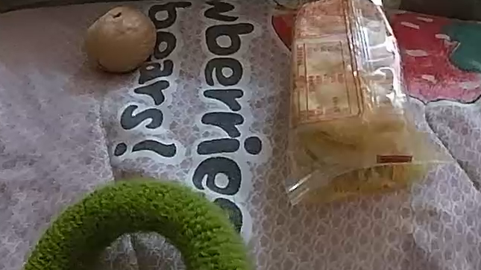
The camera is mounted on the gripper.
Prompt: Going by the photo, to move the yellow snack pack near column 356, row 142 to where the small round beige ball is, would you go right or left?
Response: Left.

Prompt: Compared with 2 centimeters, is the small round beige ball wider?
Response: Yep.

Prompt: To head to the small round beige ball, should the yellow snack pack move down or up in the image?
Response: Up.

